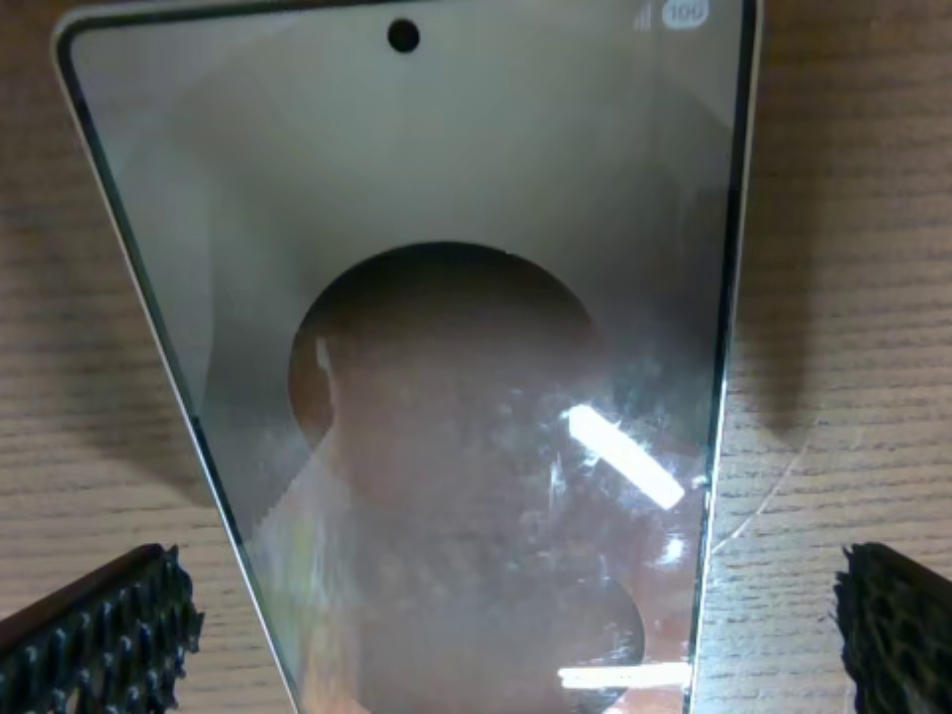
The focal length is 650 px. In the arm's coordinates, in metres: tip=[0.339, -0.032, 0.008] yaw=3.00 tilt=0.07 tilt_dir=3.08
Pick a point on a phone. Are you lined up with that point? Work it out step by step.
Phone: at (423, 181)
Spot straight below the gripper: (499, 522)
Gap right in the picture ≈ -0.010 m
Gap up in the picture ≈ 0.057 m
Picture right, in the arm's axes = (cos(yaw), sin(yaw)) = (cos(3.00), sin(3.00)) = (-0.990, 0.141)
Picture up, in the arm's axes = (-sin(yaw), cos(yaw)) = (-0.141, -0.990)
Move = gap right × picture right + gap up × picture up = -0.010 × (-0.990, 0.141) + 0.057 × (-0.141, -0.990) = (0.002, -0.058) m
Goal = tip + move = (0.339, -0.032) + (0.002, -0.058) = (0.341, -0.090) m
Length of the move = √(0.002² + (-0.058)²) = 0.058 m
Lined up (within 0.02 m)? 0.058 ≥ 0.02, so no
